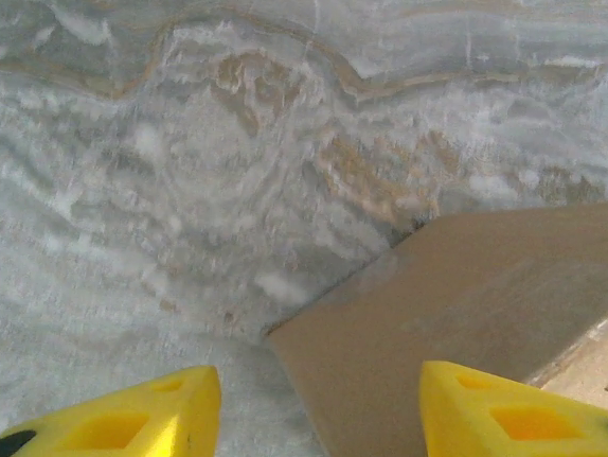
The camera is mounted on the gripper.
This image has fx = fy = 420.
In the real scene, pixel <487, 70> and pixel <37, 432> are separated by 305 millimeters, point to point.
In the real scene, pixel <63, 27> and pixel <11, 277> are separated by 135 millimeters, point to point.
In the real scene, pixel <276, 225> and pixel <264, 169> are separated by 34 millimeters, point to point.
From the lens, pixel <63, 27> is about 222 millimeters away.
